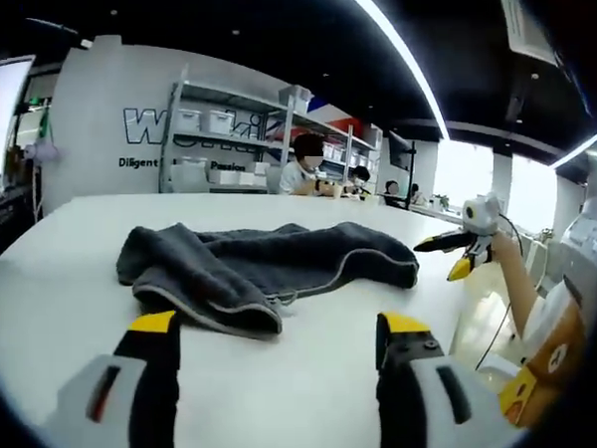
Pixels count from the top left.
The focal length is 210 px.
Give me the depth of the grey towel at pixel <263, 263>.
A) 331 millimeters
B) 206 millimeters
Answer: A) 331 millimeters
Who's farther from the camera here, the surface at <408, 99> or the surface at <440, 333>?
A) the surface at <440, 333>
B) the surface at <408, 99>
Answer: B) the surface at <408, 99>
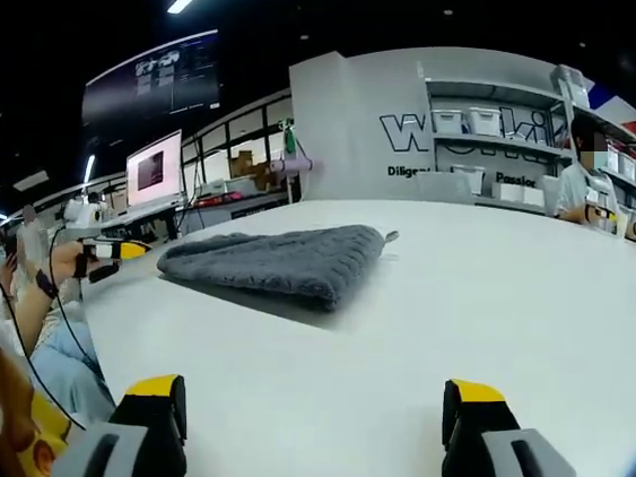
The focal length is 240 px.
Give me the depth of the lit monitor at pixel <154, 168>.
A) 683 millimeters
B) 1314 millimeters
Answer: A) 683 millimeters
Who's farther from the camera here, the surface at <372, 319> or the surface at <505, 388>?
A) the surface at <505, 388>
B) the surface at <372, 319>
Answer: B) the surface at <372, 319>
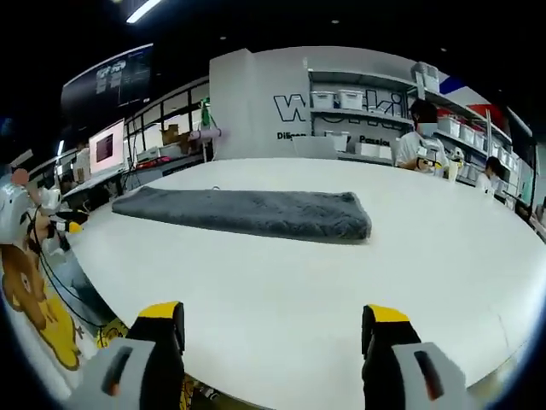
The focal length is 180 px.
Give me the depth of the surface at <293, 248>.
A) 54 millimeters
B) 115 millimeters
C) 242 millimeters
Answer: C) 242 millimeters
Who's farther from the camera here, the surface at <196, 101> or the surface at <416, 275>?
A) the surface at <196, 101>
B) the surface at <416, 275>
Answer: A) the surface at <196, 101>
